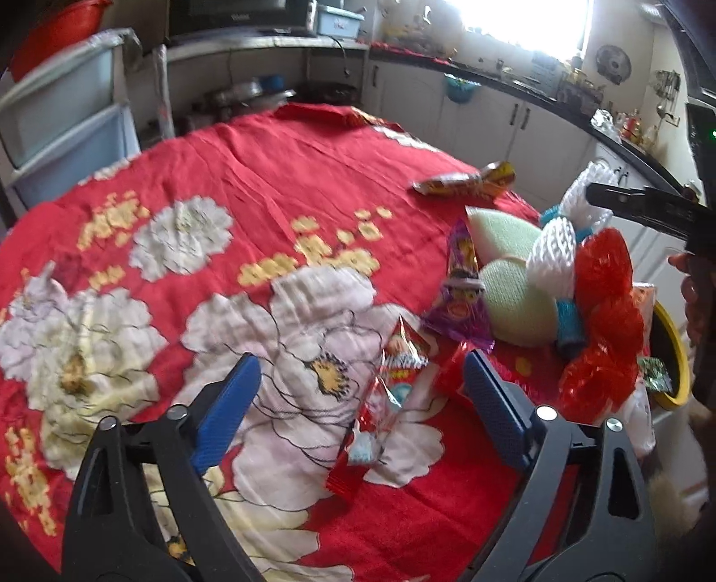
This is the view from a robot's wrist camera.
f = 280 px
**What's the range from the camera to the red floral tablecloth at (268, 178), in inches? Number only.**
11.3

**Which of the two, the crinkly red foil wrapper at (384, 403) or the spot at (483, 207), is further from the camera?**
spot at (483, 207)

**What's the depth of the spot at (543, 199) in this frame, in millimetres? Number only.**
1265

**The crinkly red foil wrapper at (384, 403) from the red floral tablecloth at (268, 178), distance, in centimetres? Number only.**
26.7

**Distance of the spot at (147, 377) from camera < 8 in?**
Yes

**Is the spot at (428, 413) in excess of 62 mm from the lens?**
Yes

